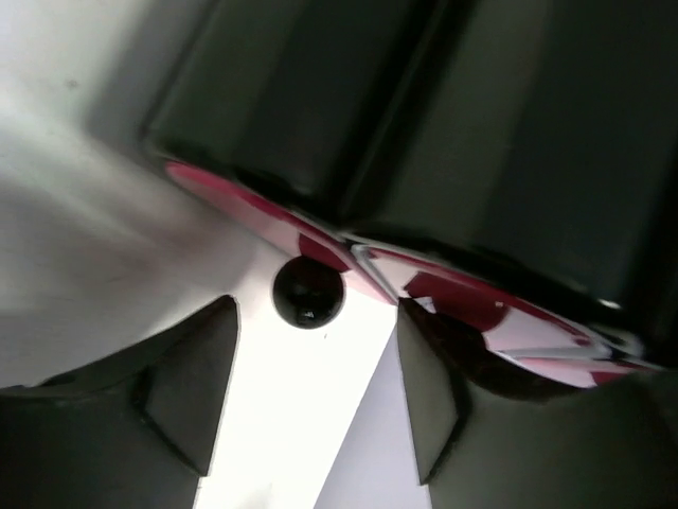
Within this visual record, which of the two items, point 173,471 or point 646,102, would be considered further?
point 173,471

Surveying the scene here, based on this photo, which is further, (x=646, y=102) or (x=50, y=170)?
(x=50, y=170)

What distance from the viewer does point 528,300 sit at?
70 mm

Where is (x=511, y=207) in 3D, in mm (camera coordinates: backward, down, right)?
(-67, -8, 29)

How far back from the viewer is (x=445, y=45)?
7.7 cm

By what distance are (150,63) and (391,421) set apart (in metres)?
0.733

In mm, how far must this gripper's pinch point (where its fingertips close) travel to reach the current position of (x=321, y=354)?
221

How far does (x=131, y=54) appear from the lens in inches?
3.87

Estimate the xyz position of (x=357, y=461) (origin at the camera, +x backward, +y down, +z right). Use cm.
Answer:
(-72.4, 35.5, 4.6)

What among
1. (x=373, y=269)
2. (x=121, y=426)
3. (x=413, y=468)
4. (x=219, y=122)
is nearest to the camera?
(x=121, y=426)

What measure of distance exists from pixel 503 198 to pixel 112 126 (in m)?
0.091

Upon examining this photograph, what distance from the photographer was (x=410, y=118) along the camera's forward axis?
7.7cm

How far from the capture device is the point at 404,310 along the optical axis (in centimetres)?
12.8

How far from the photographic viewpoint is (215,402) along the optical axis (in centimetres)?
11.8

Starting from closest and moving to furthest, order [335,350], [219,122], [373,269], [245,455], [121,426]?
[121,426] → [219,122] → [373,269] → [245,455] → [335,350]

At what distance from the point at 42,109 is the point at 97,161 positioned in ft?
0.057

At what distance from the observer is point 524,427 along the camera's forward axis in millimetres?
49

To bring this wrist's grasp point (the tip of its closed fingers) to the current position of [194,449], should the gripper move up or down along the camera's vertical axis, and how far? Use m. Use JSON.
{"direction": "down", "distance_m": 0.029}

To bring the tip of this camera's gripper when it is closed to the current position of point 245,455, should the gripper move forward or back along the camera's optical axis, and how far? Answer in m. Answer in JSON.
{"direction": "forward", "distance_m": 0.133}

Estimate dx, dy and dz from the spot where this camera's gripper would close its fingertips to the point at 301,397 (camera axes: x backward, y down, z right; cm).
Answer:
(-20.4, 10.1, -2.0)

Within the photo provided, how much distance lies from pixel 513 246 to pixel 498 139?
0.019 meters

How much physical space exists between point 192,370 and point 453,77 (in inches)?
3.32

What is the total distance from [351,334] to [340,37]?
37.3cm

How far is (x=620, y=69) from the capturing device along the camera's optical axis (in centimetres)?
6.9

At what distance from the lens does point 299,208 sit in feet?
0.283

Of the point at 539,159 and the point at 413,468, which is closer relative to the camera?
the point at 539,159

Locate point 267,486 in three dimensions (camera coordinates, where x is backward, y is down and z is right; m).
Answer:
(-0.362, 0.199, -0.056)
